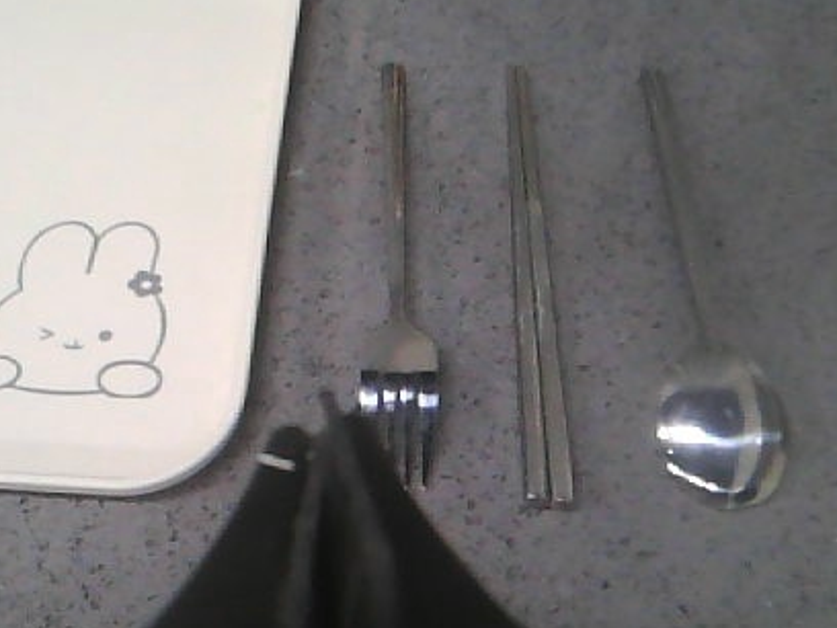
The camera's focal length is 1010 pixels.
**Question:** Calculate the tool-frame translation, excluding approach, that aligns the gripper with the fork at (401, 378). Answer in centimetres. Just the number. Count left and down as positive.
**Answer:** -2.6, 8.8

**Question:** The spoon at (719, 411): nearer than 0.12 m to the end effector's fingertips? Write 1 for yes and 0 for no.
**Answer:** 0

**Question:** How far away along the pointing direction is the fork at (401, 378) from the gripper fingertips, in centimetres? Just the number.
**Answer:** 18.4

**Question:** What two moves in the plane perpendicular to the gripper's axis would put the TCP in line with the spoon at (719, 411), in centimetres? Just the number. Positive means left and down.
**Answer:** -12.2, 9.2

